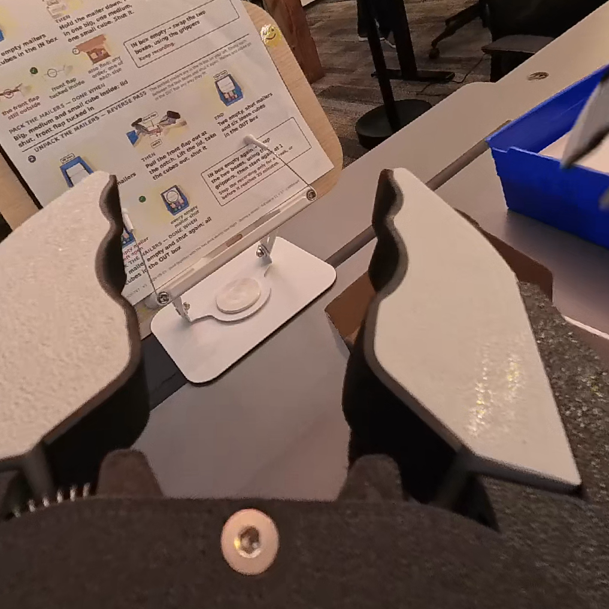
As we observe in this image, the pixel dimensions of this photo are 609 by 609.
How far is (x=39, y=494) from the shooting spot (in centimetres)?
6.6

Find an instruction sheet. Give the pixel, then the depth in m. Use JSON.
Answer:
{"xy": [105, 52], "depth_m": 0.403}

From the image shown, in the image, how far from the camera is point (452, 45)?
9.286 ft

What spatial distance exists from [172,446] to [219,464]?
0.200 feet

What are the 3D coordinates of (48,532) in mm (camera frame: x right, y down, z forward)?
(-27, 23, 53)

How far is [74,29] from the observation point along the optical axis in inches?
15.30

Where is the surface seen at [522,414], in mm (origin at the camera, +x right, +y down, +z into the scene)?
(29, 14, 75)

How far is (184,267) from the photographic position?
469mm

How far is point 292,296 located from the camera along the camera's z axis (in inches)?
24.21

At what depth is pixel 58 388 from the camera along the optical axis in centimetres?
6.9

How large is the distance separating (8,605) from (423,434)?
5.0cm

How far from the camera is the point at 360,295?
40.3 centimetres

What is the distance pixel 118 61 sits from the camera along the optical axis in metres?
0.409

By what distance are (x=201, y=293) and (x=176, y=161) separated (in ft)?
0.809
